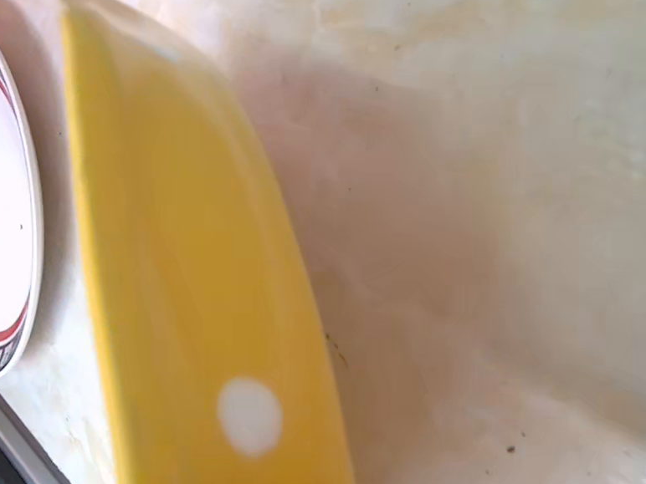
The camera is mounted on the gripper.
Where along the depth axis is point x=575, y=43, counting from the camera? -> 5.1 inches
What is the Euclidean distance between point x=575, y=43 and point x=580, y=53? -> 0.1 inches
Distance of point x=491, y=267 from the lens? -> 5.6 inches
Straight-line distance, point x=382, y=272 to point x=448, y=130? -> 1.5 inches
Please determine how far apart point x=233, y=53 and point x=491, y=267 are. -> 4.2 inches
